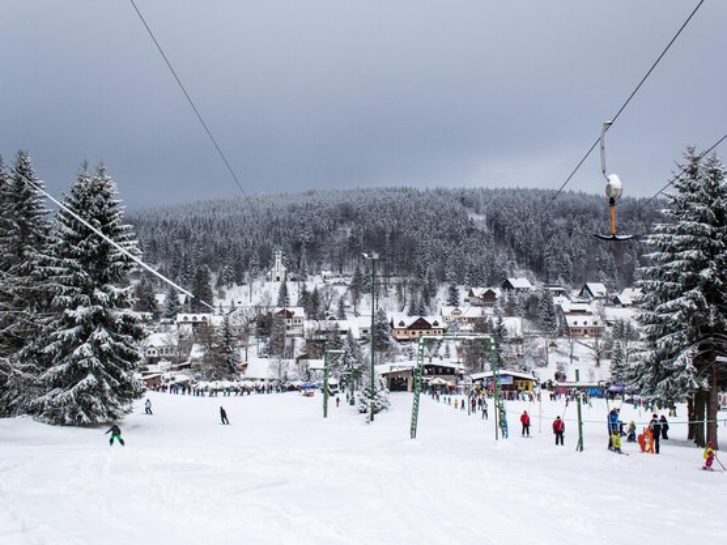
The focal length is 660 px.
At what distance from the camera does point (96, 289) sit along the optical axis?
3042 cm

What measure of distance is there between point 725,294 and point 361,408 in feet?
80.9

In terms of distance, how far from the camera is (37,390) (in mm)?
28877

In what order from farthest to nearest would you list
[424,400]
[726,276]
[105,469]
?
[424,400] → [726,276] → [105,469]

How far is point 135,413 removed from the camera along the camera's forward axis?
41457mm

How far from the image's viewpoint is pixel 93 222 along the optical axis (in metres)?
30.4

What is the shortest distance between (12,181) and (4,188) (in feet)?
2.07

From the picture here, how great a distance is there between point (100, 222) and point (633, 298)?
25.8 m

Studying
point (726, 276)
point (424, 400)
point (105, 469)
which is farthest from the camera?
point (424, 400)

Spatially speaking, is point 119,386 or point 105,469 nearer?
point 105,469

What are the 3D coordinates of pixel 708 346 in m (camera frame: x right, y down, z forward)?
(14.86, 3.22, 28.31)

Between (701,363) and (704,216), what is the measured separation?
6287mm

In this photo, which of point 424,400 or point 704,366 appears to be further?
point 424,400

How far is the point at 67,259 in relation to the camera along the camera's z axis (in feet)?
98.8

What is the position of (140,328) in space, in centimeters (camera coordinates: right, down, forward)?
(-1060, 267, 3147)

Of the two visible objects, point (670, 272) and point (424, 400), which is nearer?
point (670, 272)

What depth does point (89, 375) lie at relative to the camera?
94.9ft

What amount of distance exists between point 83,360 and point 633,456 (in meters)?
22.6

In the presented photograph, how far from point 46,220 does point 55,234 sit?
6.76 feet

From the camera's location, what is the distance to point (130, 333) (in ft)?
104

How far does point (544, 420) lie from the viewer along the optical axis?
140 ft

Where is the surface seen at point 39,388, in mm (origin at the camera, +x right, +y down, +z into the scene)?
(-14549, 5233, 29803)

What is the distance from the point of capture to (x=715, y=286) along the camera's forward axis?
2745cm
